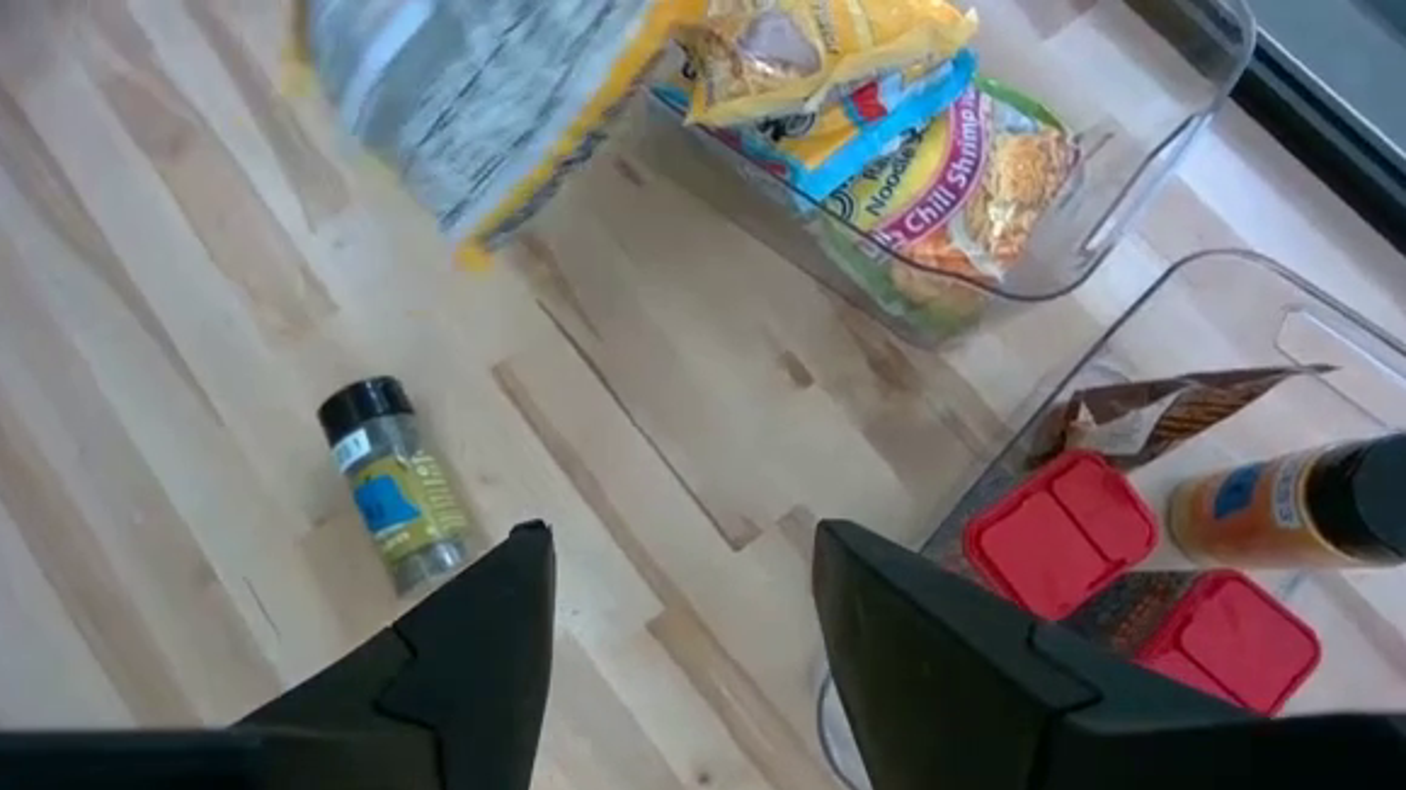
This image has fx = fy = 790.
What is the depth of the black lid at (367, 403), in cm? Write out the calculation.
Real span: about 4.1 cm
Opposite edges: (322, 422), (403, 390)
Apparent span = sqrt((403 - 322)^2 + (422 - 390)^2) = 87 px
Distance from the camera = focal length * real span / apparent span = 790 * 4.1 / 87 = 37.2 cm
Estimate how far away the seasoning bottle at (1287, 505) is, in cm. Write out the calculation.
Real span: about 4.4 cm
Opposite edges: (1287, 456), (1287, 565)
Apparent span = 565 - 456 = 109 px
Distance from the camera = focal length * real span / apparent span = 790 * 4.4 / 109 = 31.9 cm
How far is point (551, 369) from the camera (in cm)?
41.7
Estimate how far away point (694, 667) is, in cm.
38.2
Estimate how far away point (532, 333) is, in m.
0.422
